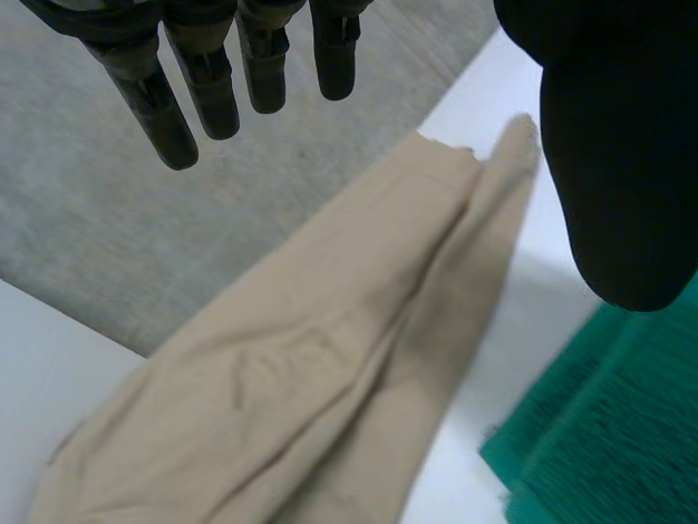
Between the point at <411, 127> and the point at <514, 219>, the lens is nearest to the point at <514, 219>.
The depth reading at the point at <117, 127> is 52.9 cm.
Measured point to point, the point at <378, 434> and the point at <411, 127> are 46.2 cm apart.
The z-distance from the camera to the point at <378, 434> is 23.0 cm.
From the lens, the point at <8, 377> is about 51.4 cm away.
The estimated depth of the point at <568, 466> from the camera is 15.9 cm.
